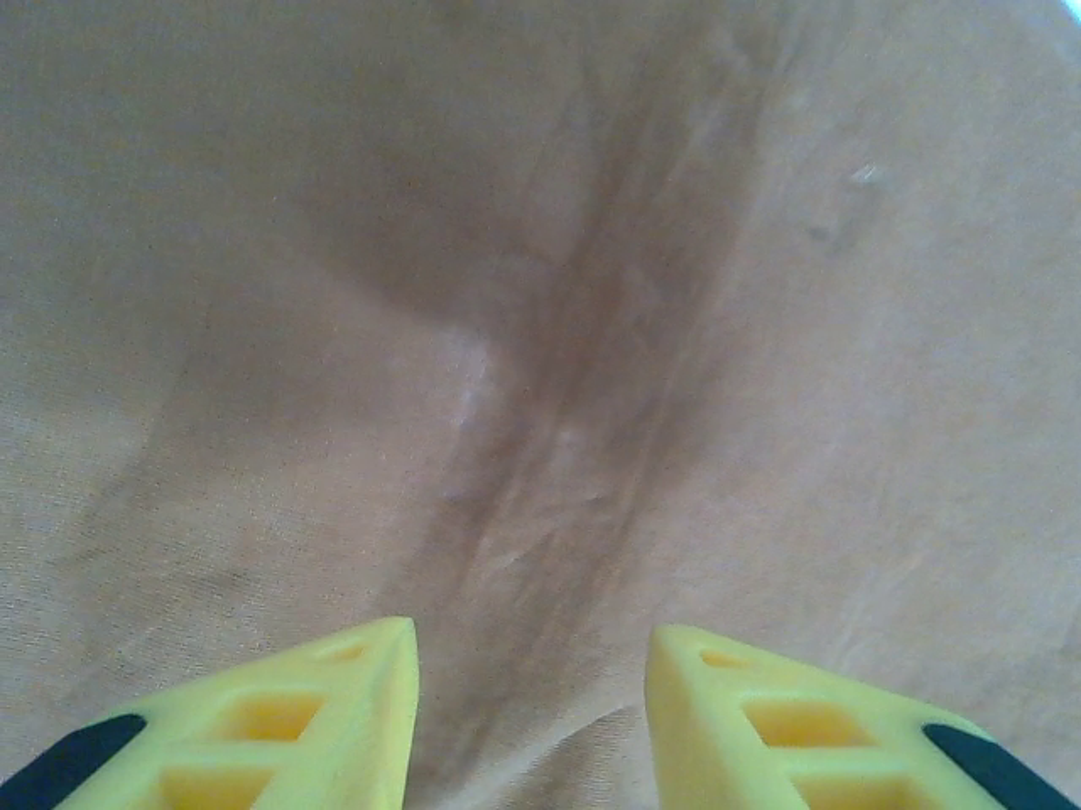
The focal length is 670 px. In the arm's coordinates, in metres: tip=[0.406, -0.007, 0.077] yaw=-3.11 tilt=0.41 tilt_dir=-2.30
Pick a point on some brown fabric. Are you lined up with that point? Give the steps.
Brown fabric: pixel (546, 329)
Where the gripper would land: (455, 517)
Error right in the image ≈ 0.020 m
Error up in the image ≈ 0.042 m
Image right, in the arm's axes = (cos(yaw), sin(yaw)) = (cos(-3.11), sin(-3.11)) = (-1.000, -0.032)
Image up, in the arm's axes = (-sin(yaw), cos(yaw)) = (0.032, -1.000)
Move = error right × image right + error up × image up = 0.020 × (-1.000, -0.032) + 0.042 × (0.032, -1.000) = (-0.019, -0.043) m
New position = tip + move = (0.406, -0.007) + (-0.019, -0.043) = (0.387, -0.050) m
Distance to move = √((-0.019)² + (-0.043)²) = 0.047 m
Lined up (within 0.02 m)? 0.047 ≥ 0.02, so no
